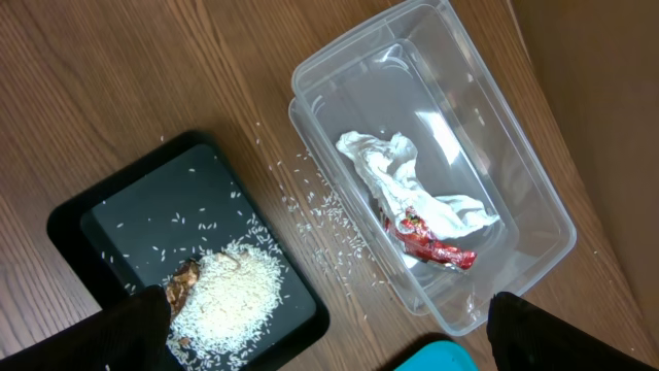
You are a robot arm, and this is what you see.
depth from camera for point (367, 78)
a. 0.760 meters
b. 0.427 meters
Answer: b. 0.427 meters
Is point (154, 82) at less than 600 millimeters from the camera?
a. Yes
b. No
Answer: a. Yes
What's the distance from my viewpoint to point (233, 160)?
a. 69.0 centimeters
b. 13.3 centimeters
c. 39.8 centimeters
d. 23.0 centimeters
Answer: c. 39.8 centimeters
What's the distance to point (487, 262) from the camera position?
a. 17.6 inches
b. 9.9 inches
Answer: a. 17.6 inches
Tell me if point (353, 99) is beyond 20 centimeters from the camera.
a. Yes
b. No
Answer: a. Yes
